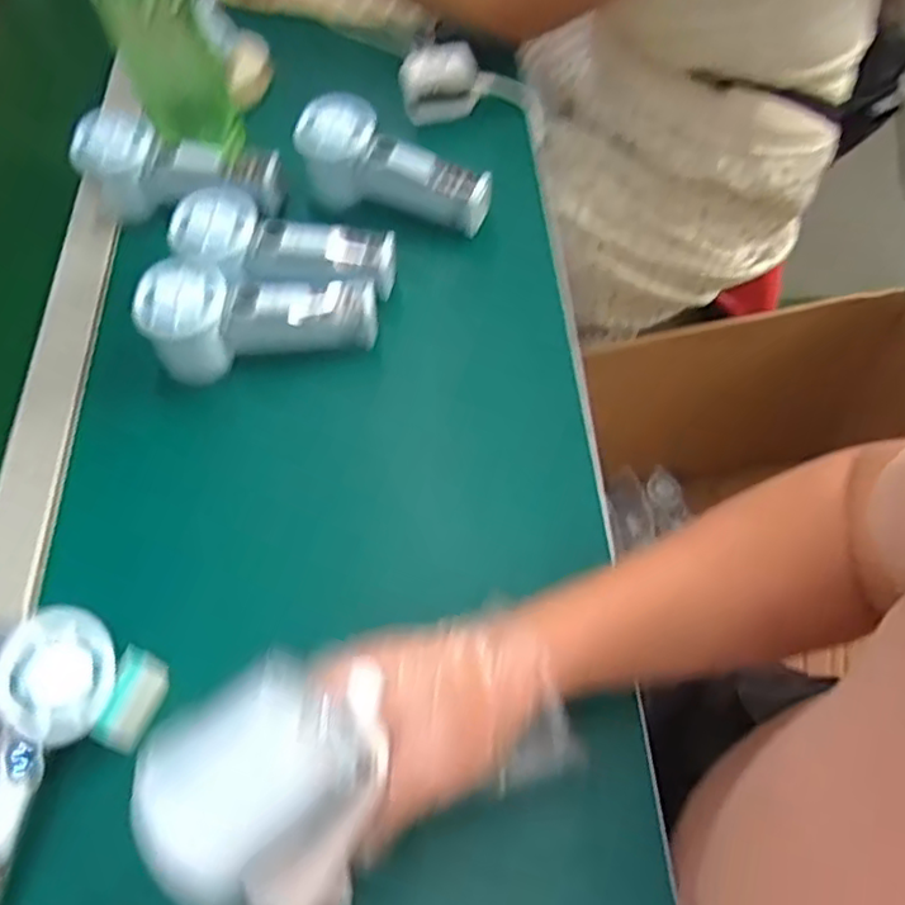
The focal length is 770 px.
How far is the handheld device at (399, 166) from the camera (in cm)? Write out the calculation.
Endpoints: (295, 123), (478, 231)
Actual size ~ 16.8 cm
Size in the image = sqrt((478 - 295)**2 + (231 - 123)**2) = 212 px
Distance = focal length * actual size / size in the image = 770 * 16.8 / 212 = 61.0 cm
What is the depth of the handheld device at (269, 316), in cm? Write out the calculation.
Endpoints: (130, 314), (374, 341)
Actual size ~ 17.1 cm
Size in the image = sqrt((374 - 130)**2 + (341 - 314)**2) = 245 px
Distance = focal length * actual size / size in the image = 770 * 17.1 / 245 = 53.7 cm
